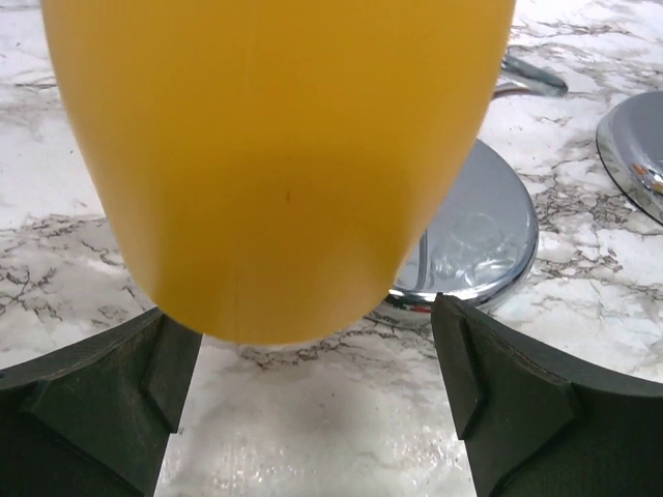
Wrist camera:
### i need the depth for the point at [65, 393]
Give it in cm. Roughly is fine. Return JSON.
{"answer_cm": 8}

### farther from camera: the point at [87, 407] or the point at [512, 138]? Return JSON.
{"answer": "point at [512, 138]"}

### Give me the direct distance from the point at [87, 407] to the point at [512, 138]. Give it in cm. Roughly is fine. Return JSON.
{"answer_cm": 31}

### What is the depth value of the point at [404, 448] in cm? Roughly is fine. Return JSON.
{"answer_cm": 18}

### How far is the point at [86, 252] from me, looking through this camera in cm? Roughly is fine. Return JSON.
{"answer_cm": 21}

### How far apart, point to point, are the point at [524, 129] and the point at [86, 252] in cm? Roughly is fine. Return JSON.
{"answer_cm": 31}

### depth from camera for the point at [524, 129]
Give it in cm. Roughly is fine. Return JSON.
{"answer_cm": 31}

### What's the range from the camera to the point at [585, 303] in cm? Roughly is fine. Return JSON.
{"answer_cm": 23}

